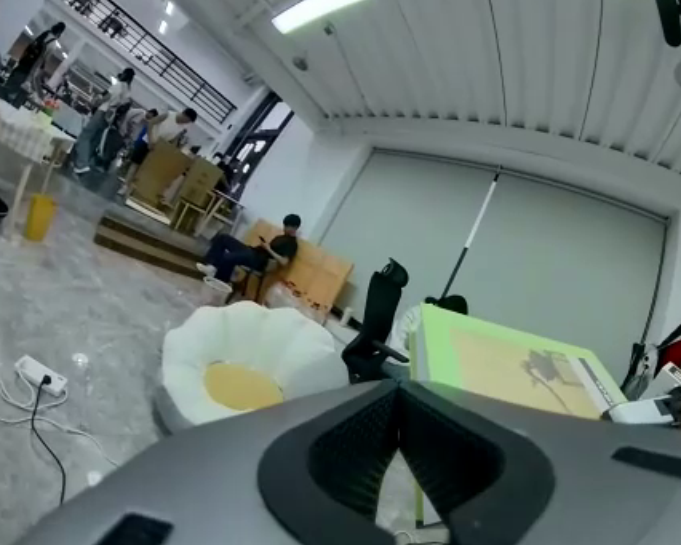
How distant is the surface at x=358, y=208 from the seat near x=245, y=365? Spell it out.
Two hundred three centimetres.
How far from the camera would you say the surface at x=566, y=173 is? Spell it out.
One hundred thirty-five centimetres.
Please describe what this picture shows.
The picture shows a tilted view of a large indoor workspace, with a gripper in the foreground, a white scalloped round object, a black office chair, a green-edged panel, and several people in the background.
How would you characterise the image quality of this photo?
Somewhat blurry, with wide-angle distortion
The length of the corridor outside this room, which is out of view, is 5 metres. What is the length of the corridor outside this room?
5 metres
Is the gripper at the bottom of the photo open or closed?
Partly open
